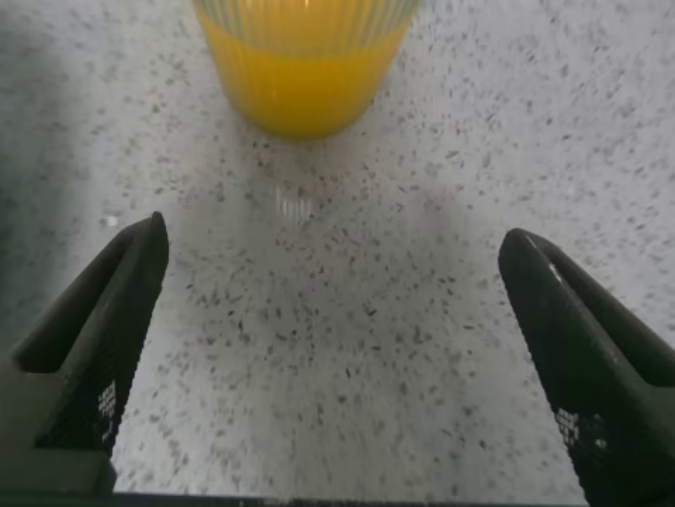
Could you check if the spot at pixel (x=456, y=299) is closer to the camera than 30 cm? Yes.
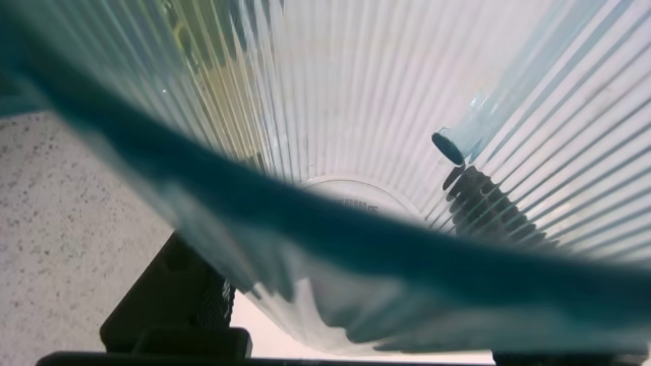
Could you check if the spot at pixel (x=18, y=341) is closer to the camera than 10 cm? No.
